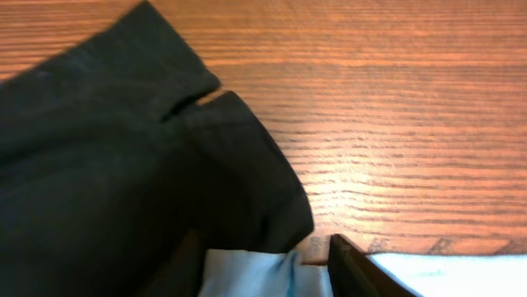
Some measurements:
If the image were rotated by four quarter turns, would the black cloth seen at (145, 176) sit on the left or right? Left.
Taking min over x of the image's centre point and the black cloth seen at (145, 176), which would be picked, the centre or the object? The object.
